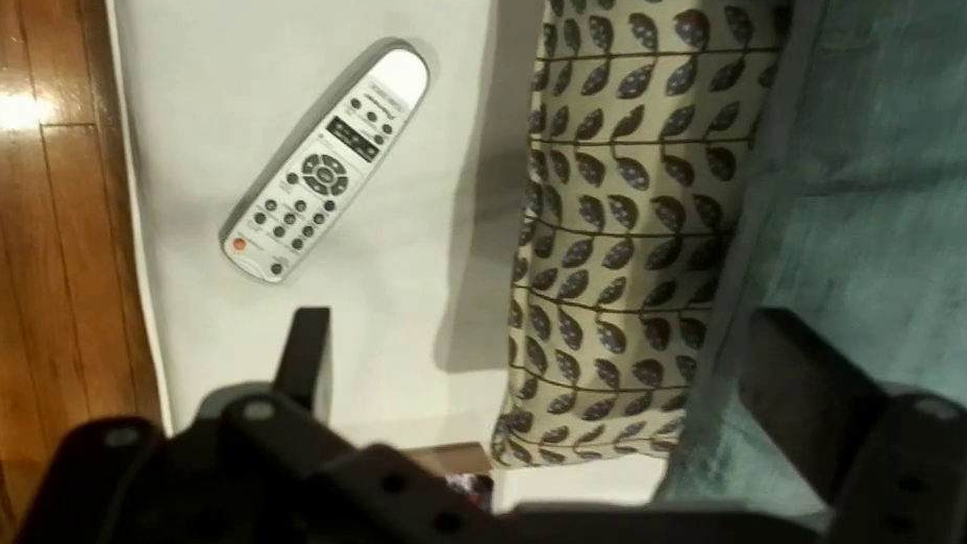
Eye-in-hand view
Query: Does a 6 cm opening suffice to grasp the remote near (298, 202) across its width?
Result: Yes.
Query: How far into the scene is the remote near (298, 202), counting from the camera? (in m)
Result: 0.479 m.
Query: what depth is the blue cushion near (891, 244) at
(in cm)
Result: 26.8 cm.
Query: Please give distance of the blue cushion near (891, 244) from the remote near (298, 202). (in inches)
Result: 12.4 in.
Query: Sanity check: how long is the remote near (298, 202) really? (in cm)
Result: 17.1 cm.
